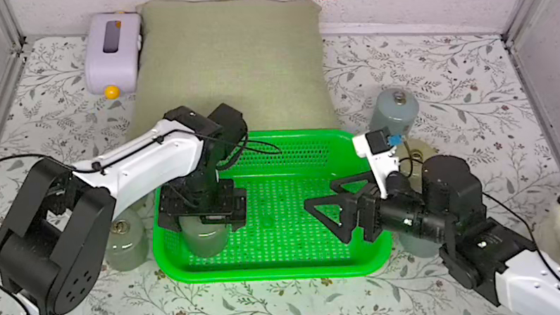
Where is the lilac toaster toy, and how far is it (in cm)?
(113, 40), 110.0 cm
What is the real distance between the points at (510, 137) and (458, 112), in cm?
10.9
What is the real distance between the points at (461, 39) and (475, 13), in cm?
7.0
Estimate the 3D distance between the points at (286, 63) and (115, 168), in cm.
53.4
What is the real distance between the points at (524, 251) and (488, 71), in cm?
67.1
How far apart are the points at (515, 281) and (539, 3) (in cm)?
81.8
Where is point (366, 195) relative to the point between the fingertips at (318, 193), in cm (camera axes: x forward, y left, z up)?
-9.0, -5.1, 1.5
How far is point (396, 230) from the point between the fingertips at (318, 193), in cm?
12.7
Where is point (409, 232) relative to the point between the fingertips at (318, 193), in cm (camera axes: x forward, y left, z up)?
-9.0, -10.8, -3.3
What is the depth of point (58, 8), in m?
1.218
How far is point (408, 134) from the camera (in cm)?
106.2
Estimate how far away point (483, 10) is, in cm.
124.8
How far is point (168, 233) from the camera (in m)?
0.843
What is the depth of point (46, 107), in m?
1.118
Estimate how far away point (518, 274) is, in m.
0.570
